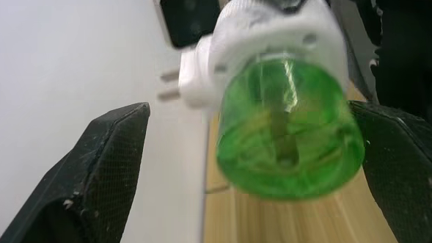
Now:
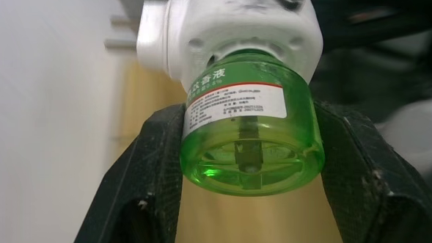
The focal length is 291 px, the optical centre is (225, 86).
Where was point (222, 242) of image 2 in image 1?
out of view
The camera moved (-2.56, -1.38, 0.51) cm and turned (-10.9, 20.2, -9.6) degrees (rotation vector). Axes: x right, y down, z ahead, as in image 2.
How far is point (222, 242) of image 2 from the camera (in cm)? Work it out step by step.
Same point in image 1: out of view, so can't triangulate
Estimated depth ≈ 30.5 cm
